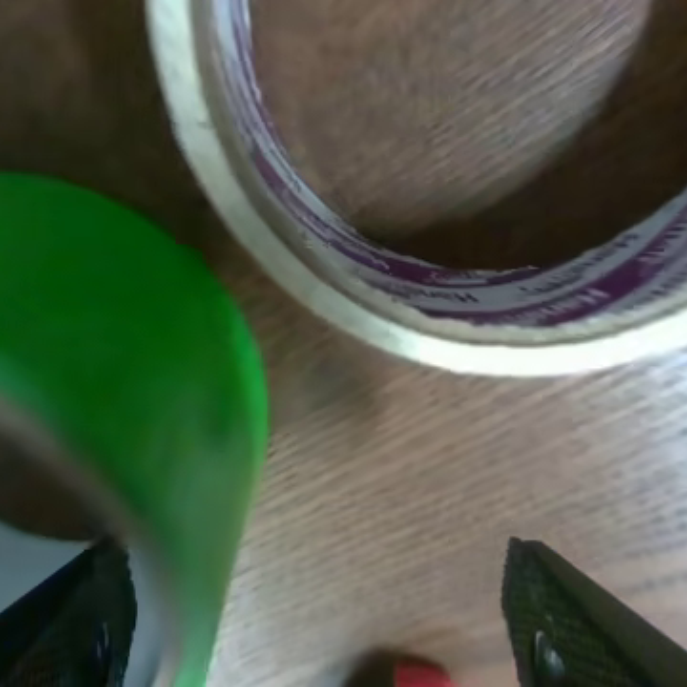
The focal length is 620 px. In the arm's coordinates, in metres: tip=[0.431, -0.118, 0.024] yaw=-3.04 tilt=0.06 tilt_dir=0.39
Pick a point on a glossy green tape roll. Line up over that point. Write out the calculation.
Glossy green tape roll: at (4, 285)
Spot straight below the gripper: (332, 449)
Gap right in the image ≈ -0.036 m
Gap up in the image ≈ 0.047 m
Image right, in the arm's axes = (cos(yaw), sin(yaw)) = (cos(-3.04), sin(-3.04)) = (-0.995, -0.101)
Image up, in the arm's axes = (-sin(yaw), cos(yaw)) = (0.101, -0.995)
Move = gap right × image right + gap up × image up = -0.036 × (-0.995, -0.101) + 0.047 × (0.101, -0.995) = (0.041, -0.043) m
Target = tip + move = (0.431, -0.118) + (0.041, -0.043) = (0.472, -0.161) m
Length of the move = √(0.041² + (-0.043)²) = 0.059 m
Already lined up (within 0.02 m)? 0.059 ≥ 0.02, so no
